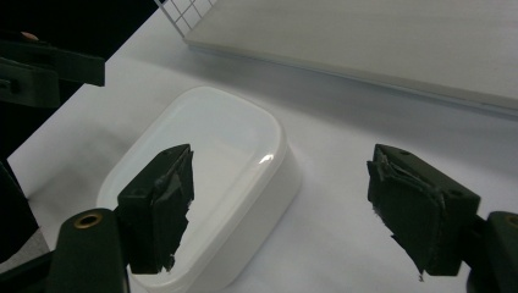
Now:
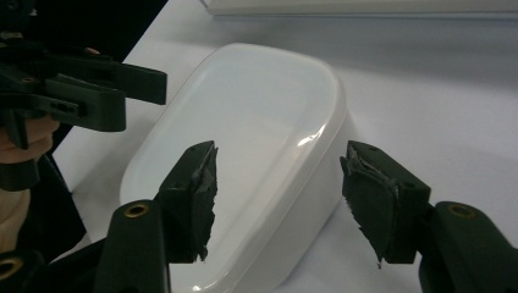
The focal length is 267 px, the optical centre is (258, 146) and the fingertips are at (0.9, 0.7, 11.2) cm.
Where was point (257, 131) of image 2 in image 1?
[222, 156]
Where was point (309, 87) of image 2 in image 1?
[261, 128]
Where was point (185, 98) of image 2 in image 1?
[162, 124]
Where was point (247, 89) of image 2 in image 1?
[214, 125]
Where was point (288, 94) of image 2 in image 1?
[246, 131]
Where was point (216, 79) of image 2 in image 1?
[189, 113]
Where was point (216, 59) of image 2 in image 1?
[190, 95]
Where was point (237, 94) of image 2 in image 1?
[206, 127]
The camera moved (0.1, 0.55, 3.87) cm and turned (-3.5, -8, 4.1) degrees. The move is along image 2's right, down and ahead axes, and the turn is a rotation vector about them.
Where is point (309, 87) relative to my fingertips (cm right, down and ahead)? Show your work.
Same point in image 1: (261, 128)
Lens distortion: small
Without the rotation = (261, 128) rotated by (3.5, 8, -4.1) degrees = (297, 110)
Parallax in y = 110 - 87 = 23 px
Pixels from centre = 110 - 146 = -36 px
Depth = (focal length * move down - pixels from centre * move ahead) / parallax = (267 * 0.55 - (-36) * 3.87) / 23 = (146.85 - (-139.32)) / 23 = 286.17 / 23 = 12.4 cm
Right of the camera = (x - centre x) * depth / focal length = (309 - 258) * 12.4 / 267 = 2.4 cm
Down from the camera = (y - centre y) * depth / focal length = (87 - 146) * 12.4 / 267 = -2.7 cm
From the fingertips = (right, down, depth) - fingertips = (2.4, -2.7, 12.4) - (0.9, 0.7, 11.2) = (1.5, -3.4, 1.2) cm
Is that point where the fingertips would close? no
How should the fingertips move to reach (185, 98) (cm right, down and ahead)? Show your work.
Same point in image 1: (162, 124)
Lens distortion: small
Without the rotation = (162, 124) rotated by (3.5, 8, -4.1) degrees = (200, 114)
Parallax in y = 114 - 98 = 16 px
Pixels from centre = 114 - 146 = -32 px
Depth = (focal length * move down - pixels from centre * move ahead) / parallax = (267 * 0.55 - (-32) * 3.87) / 16 = (146.85 - (-123.84)) / 16 = 270.69 / 16 = 16.9 cm
Right of the camera = (x - centre x) * depth / focal length = (185 - 258) * 16.9 / 267 = -4.6 cm
Down from the camera = (y - centre y) * depth / focal length = (98 - 146) * 16.9 / 267 = -3.0 cm
From the fingertips = (right, down, depth) - fingertips = (-4.6, -3.0, 16.9) - (0.9, 0.7, 11.2) = (-5.5, -3.7, 5.7) cm
Is that point where the fingertips would close? no
